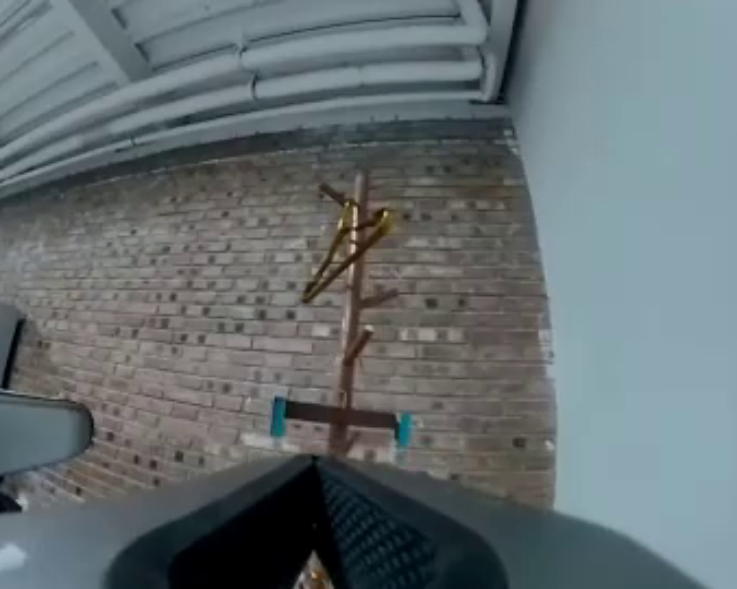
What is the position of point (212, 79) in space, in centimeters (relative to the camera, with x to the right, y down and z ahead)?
(-69.8, -101.6, 126.9)

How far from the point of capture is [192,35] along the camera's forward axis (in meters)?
1.267

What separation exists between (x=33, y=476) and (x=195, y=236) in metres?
1.464

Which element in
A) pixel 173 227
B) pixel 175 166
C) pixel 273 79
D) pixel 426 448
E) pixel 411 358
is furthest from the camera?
pixel 175 166

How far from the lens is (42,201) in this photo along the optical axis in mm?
1624

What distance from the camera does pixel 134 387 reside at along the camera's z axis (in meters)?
1.108

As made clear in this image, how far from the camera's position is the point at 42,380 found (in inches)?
45.16

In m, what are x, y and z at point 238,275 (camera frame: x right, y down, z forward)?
(-0.514, -0.076, 1.240)

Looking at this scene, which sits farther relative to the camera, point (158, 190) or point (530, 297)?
point (158, 190)

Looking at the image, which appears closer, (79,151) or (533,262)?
(533,262)

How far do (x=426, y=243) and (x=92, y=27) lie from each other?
1835 mm

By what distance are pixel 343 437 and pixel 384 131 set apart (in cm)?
135.3

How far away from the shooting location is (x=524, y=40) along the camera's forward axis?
43.09 inches

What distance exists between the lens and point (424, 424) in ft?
3.278

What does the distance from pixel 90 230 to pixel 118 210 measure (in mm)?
220

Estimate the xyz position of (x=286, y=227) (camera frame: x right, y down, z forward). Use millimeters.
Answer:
(-330, -274, 1298)

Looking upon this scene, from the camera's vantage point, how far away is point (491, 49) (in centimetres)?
111.1

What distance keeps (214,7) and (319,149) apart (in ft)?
2.870

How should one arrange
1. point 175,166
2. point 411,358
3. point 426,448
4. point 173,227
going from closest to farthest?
point 426,448 → point 411,358 → point 173,227 → point 175,166

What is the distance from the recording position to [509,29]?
111.1 cm

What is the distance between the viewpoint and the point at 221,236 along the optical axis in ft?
4.321

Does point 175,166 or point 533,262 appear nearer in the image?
point 533,262

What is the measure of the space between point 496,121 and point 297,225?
103.3cm
